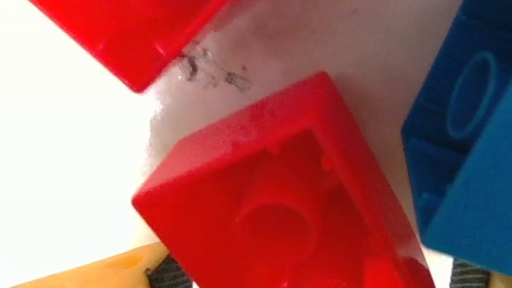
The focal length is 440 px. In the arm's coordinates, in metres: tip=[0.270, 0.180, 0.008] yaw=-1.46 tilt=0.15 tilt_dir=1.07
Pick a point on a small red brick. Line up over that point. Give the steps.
Small red brick: pixel (298, 237)
Where the gripper would land: (323, 262)
Offset right in the image ≈ -0.001 m
Offset up in the image ≈ 0.024 m
Image right, in the arm's axes = (cos(yaw), sin(yaw)) = (cos(-1.46), sin(-1.46)) = (0.111, -0.994)
Image up, in the arm's axes = (-sin(yaw), cos(yaw)) = (0.994, 0.111)
Move = offset right · image right + offset up · image up = -0.001 · (0.111, -0.994) + 0.024 · (0.994, 0.111) = (0.024, 0.004) m
New position = tip + move = (0.270, 0.180) + (0.024, 0.004) = (0.294, 0.184) m
Distance to move = √(0.024² + 0.004²) = 0.024 m
Lined up already (within 0.02 m)? 0.024 ≥ 0.02, so no
